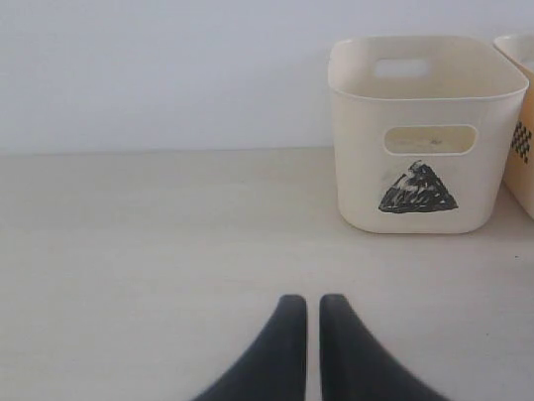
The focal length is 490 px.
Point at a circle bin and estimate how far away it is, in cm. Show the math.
Position in the image: (426, 106)
Opposite edges: (334, 134), (511, 134)
Size in pixels = 511 - 334 = 177 px
Physical size ≈ 15.8 cm
Distance from the camera = focal length × physical size / size in pixels = 490 × 15.8 / 177 = 43.7 cm
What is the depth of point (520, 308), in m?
0.396
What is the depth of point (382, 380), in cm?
7.6
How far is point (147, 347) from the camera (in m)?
0.368
